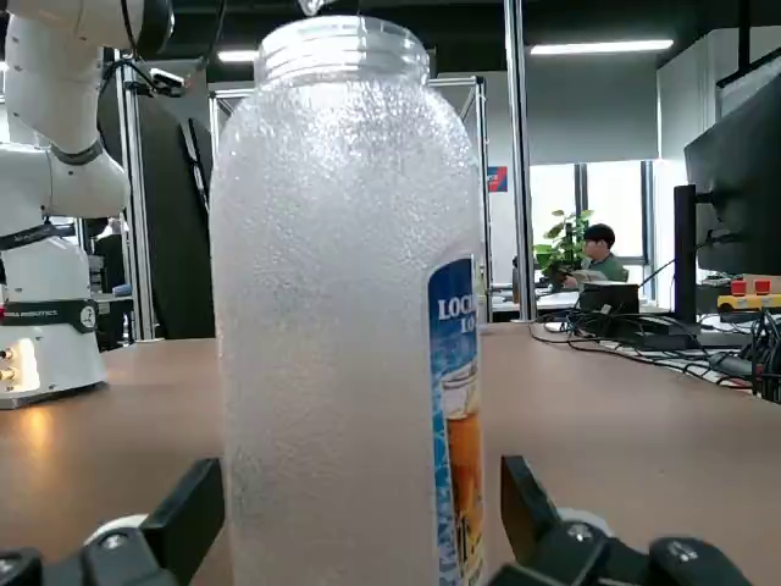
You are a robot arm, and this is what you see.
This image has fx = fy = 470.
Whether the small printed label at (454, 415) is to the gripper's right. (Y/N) Y.
